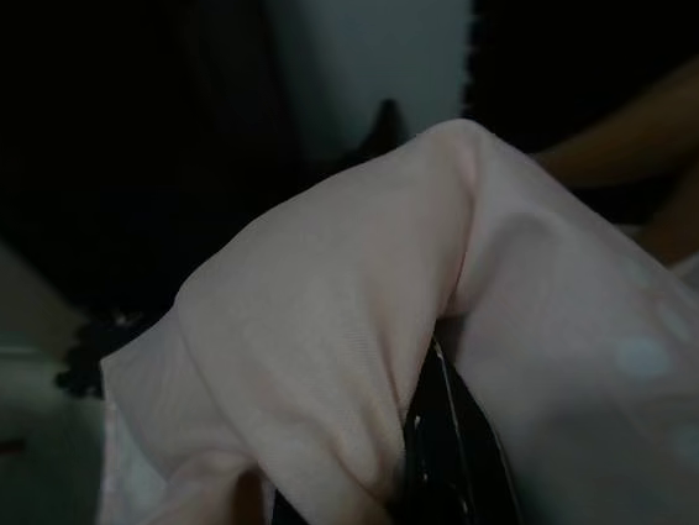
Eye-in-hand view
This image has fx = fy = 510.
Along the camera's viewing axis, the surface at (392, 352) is 3.1 inches out.
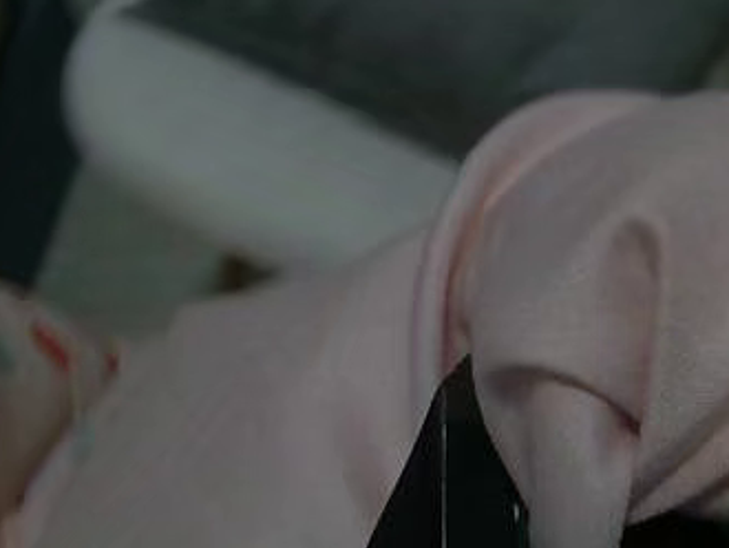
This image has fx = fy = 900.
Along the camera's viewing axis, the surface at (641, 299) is 2.7 inches out.
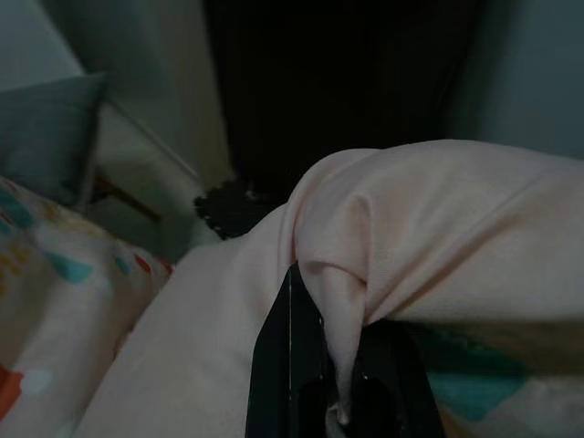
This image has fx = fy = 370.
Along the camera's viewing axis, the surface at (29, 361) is 6.3 inches out.
